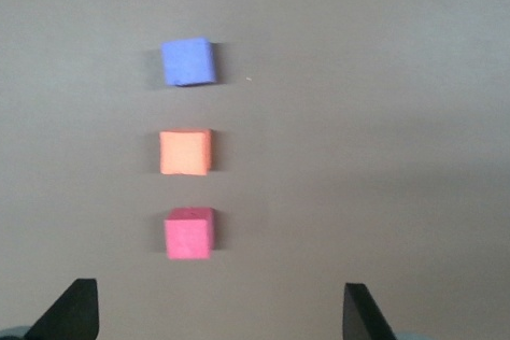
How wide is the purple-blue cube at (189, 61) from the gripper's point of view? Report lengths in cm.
About 7.0 centimeters.

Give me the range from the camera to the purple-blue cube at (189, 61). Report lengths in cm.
About 56.4 centimeters.

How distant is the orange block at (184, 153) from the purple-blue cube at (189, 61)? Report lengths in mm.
About 125 millimeters.

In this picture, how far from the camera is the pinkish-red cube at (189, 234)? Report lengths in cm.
About 59.9 centimeters.

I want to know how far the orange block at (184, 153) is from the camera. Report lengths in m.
About 0.577 meters.

